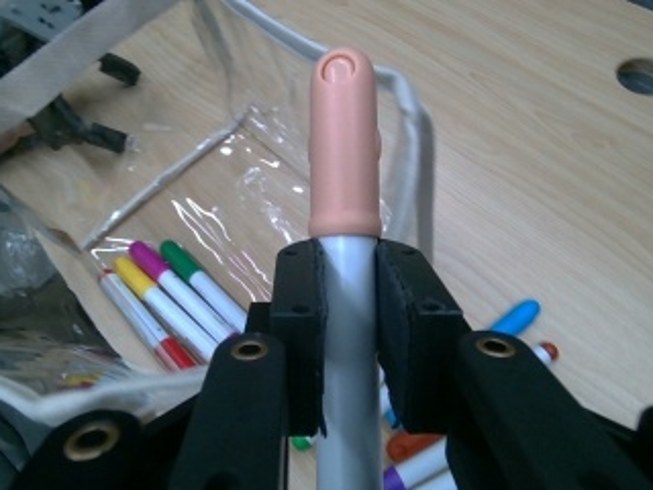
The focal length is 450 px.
More than 300 mm between the camera and the surface at (298,107)? Reply YES or NO.
YES
More than 800 mm between the camera and the surface at (119,321)? Reply YES or NO.
NO
More than 40 mm between the camera and the surface at (511,348)? Reply YES or NO.
YES
More than 300 mm between the camera and the surface at (419,133)? Reply YES or NO.
NO
More than 180 mm between the camera and the surface at (54,143)? Reply YES or NO.
YES
More than 160 mm between the camera and the surface at (143,192)? Reply YES or NO.
YES
Does the surface at (374,154) sit beyond the 200 mm mark from the camera? Reply YES or NO.
NO
